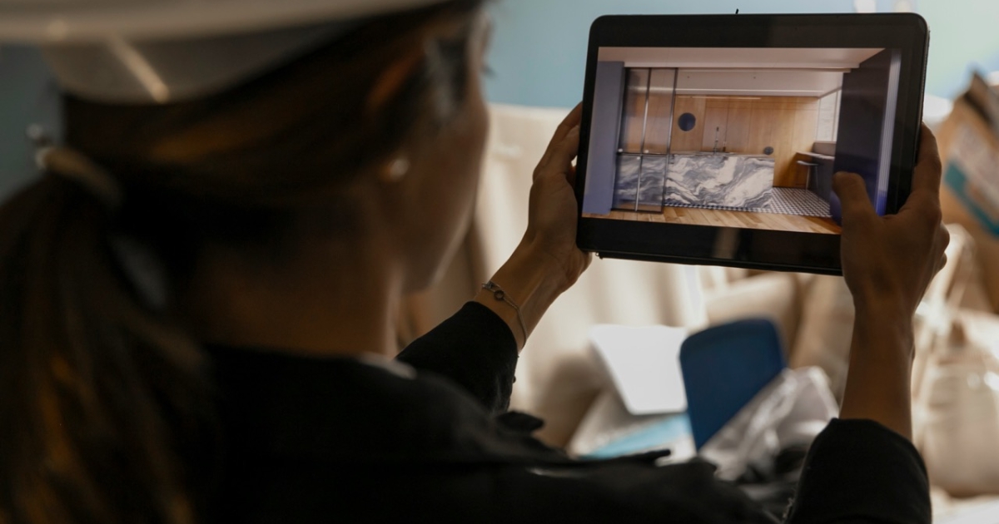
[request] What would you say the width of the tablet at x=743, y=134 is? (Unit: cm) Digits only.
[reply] 25.5
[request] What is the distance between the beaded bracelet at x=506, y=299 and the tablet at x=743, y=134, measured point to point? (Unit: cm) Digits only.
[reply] 21.4
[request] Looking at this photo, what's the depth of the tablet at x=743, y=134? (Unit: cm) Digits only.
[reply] 81.2
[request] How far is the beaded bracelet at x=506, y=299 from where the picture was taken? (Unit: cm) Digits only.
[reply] 83.6
